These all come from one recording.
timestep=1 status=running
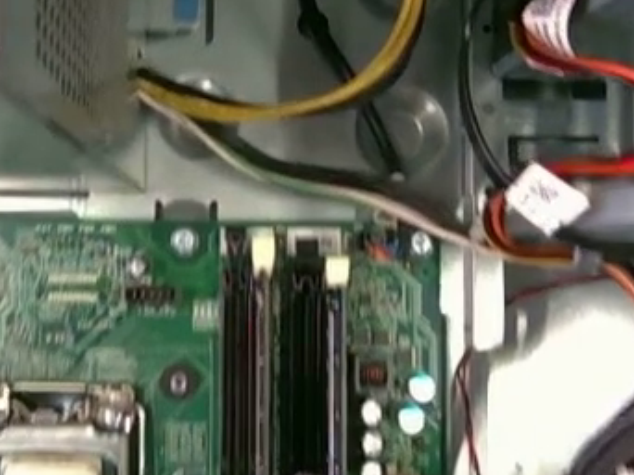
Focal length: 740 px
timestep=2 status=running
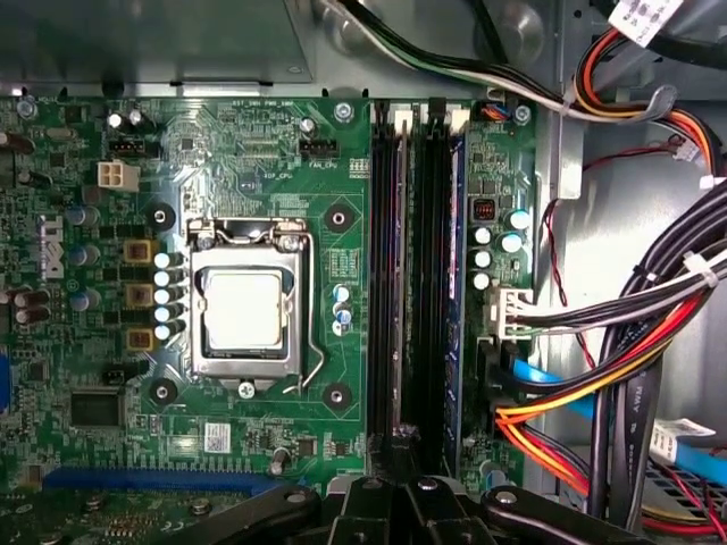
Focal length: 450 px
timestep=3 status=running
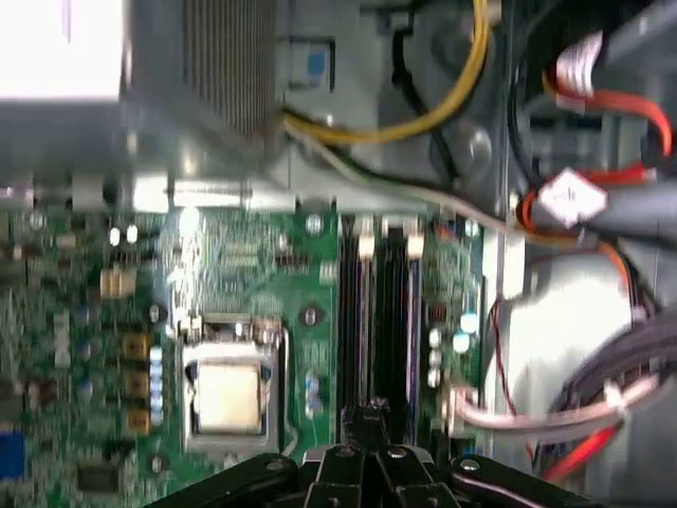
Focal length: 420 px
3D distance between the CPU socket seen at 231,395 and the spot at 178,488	2 inches
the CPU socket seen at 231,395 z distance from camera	8 inches
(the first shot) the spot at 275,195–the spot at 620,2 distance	4 inches
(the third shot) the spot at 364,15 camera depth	8 inches
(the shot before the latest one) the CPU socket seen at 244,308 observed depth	7 inches
